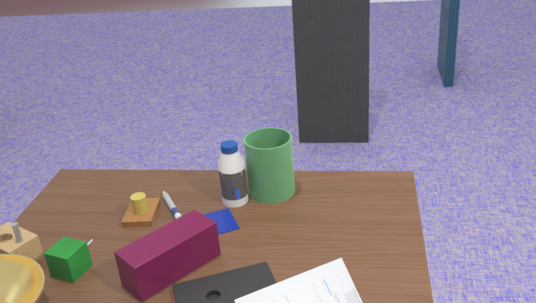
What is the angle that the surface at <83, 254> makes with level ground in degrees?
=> Around 90 degrees
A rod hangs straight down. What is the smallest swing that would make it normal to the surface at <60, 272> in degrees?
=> Around 90 degrees
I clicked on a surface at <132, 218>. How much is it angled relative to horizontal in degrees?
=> Around 1 degree
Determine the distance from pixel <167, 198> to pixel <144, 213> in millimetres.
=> Around 59 millimeters
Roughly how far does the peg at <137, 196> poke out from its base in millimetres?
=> Around 31 millimeters
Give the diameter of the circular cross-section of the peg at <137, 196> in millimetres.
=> Around 27 millimeters
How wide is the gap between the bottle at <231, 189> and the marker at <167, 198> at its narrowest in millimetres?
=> Around 82 millimeters
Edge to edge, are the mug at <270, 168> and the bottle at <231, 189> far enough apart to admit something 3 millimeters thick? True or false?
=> True
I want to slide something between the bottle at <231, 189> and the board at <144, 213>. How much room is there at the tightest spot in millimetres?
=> Around 116 millimeters
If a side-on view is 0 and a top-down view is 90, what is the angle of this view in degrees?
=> Around 28 degrees
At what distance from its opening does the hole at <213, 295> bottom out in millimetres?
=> Around 8 millimeters
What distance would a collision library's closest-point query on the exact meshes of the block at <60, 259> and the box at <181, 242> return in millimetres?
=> Around 75 millimeters
